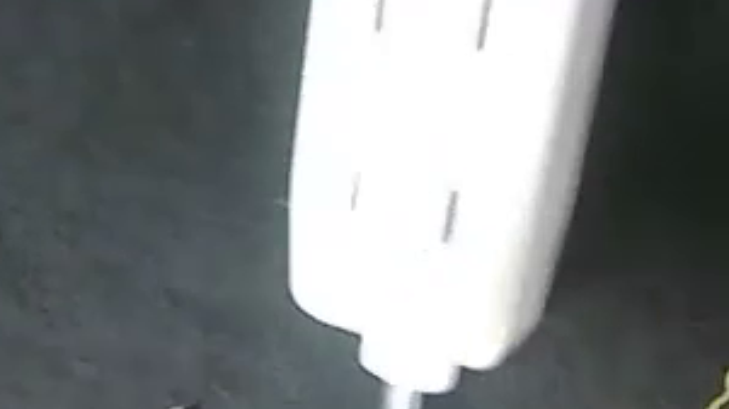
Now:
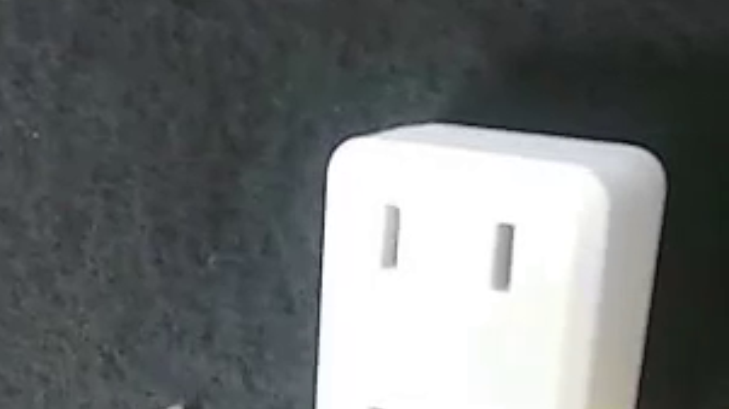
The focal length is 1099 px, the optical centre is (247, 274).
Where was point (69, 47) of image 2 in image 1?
out of view
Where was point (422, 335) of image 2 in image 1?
[408, 89]
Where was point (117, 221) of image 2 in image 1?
[85, 7]
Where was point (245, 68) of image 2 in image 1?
out of view
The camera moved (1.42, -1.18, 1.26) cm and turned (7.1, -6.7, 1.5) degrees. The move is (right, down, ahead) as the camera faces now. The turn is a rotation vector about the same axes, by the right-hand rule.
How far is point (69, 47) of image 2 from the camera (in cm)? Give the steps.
Match in image 1: out of view, so can't triangulate
Depth by eye: about 16.7 cm
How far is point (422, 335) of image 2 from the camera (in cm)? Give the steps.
Match in image 1: (408, 89)
Lens distortion: small
With the camera's turn undone = (408, 89) rotated by (-7.1, 6.7, -1.5) degrees = (536, 218)
Parallax in y = 218 - 335 = -117 px
Pixels from centre = 218 - 274 = -56 px
Depth = (focal length * move down - pixels from centre * move ahead) / parallax = (1099 * (-1.18) - (-56) * 1.26) / (-117) = (-1296.82 - (-70.56)) / (-117) = -1226.26 / (-117) = 10.5 cm
